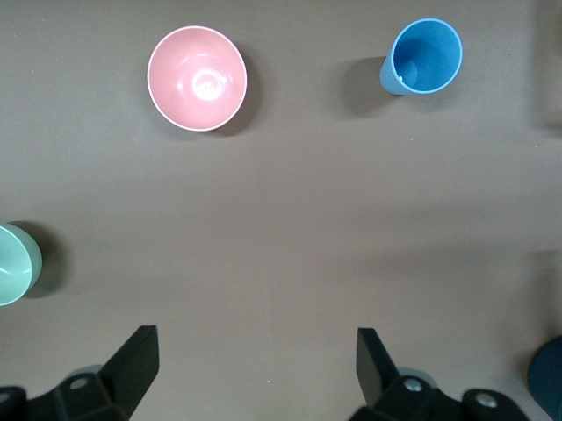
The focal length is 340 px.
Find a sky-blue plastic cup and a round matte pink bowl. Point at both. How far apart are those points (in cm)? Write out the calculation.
Sky-blue plastic cup: at (424, 59), depth ≈ 46.1 cm
Round matte pink bowl: at (196, 76), depth ≈ 49.3 cm
Gap in the image plane ≈ 32.0 cm
Depth gap = 49.3 - 46.1 = 3.2 cm
Distance = √(gap in the image plane² + depth gap²) = √(32.0² + 3.2²) = 32.2 cm
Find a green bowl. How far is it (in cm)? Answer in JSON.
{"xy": [20, 253], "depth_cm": 54.9}
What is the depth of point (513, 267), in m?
0.54
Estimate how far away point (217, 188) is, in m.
0.53
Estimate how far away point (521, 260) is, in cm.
53.8
